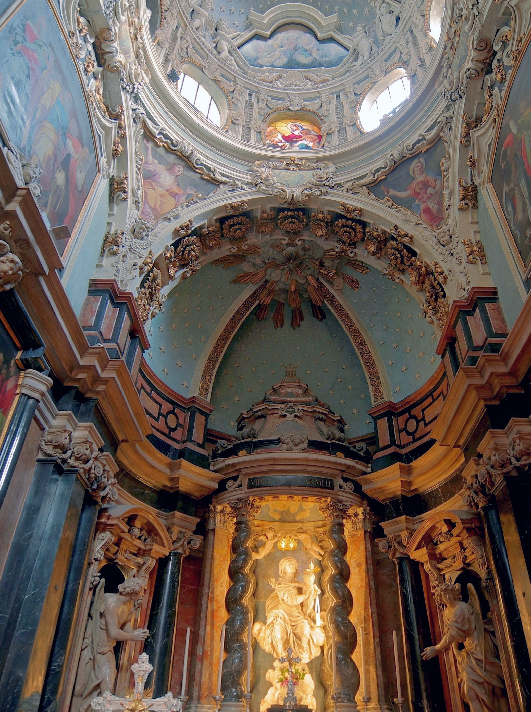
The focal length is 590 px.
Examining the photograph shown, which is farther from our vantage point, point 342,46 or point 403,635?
point 342,46

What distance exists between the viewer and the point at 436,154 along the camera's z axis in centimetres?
1148

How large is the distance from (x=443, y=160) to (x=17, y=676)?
1062cm

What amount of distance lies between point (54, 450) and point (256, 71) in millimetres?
11852

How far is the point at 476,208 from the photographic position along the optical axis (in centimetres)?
1050

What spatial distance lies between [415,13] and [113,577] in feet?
44.5

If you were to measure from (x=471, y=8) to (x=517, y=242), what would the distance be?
14.0 ft

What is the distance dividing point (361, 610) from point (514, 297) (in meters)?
6.41

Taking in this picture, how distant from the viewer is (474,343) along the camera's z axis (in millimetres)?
9454

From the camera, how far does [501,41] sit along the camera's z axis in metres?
8.88

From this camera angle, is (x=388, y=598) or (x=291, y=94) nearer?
(x=388, y=598)

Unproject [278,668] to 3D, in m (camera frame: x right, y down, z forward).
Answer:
(0.24, 5.50, 10.68)

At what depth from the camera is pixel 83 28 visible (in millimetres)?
9091

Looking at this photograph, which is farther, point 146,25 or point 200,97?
point 200,97

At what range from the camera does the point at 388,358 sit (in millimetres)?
13307

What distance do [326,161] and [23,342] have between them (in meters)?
8.37

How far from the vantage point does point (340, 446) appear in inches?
498

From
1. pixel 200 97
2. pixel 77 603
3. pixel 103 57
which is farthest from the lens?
pixel 200 97

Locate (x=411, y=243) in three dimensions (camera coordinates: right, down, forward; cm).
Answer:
(294, -226, 1160)

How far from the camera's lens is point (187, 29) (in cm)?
1380

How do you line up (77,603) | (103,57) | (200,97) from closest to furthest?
(77,603)
(103,57)
(200,97)

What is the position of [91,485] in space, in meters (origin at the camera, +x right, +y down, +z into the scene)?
(-2.45, 1.81, 8.51)

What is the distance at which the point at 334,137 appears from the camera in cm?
1431
